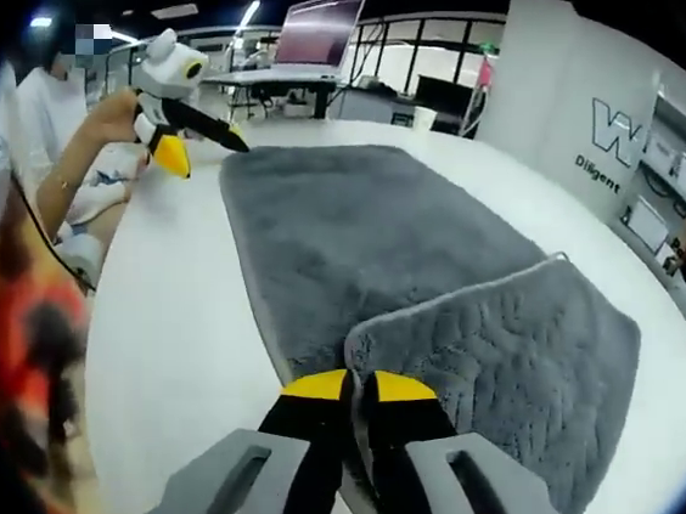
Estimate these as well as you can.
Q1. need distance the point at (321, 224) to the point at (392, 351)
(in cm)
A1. About 12.8 centimeters, straight-line.

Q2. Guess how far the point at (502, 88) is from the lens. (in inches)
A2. The camera is 71.4 inches from the point at (502, 88).

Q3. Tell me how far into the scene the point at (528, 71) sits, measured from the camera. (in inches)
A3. Looks like 59.6 inches.

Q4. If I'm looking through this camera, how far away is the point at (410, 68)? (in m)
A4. Close to 3.481 meters.

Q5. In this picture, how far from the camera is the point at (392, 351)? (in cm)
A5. 13.7 centimeters.

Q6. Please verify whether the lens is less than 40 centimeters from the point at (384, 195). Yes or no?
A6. yes

